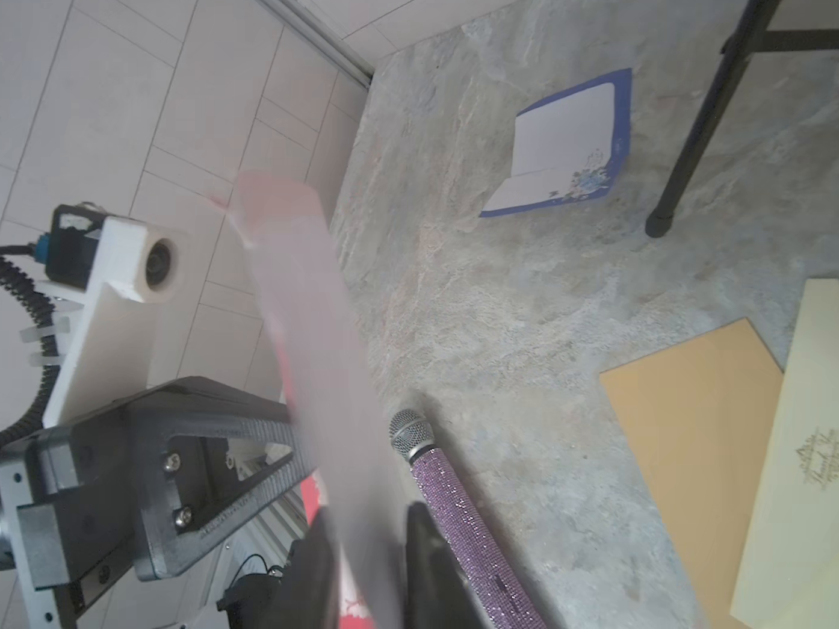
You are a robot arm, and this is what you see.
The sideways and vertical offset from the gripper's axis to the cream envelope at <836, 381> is 0.309 m to the right and 0.082 m down.
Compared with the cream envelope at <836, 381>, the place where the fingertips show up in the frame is lower.
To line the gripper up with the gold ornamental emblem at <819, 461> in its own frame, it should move 0.294 m to the right and 0.124 m down.
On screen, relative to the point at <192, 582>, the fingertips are higher.
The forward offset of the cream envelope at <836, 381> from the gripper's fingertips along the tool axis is 0.155 m.
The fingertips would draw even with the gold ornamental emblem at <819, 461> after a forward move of 0.131 m.
